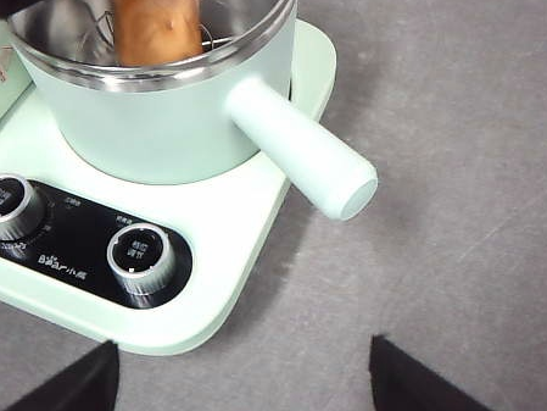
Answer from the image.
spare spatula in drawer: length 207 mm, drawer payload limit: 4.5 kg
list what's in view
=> pot with handle, cooker base, two knobs, brownish-orange item, wire piece, gripper fingers, grey surface
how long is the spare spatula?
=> The spare spatula is 207 mm long.
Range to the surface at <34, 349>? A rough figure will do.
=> 326 mm
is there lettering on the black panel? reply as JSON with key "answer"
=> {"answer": "yes"}
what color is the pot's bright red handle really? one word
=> Green
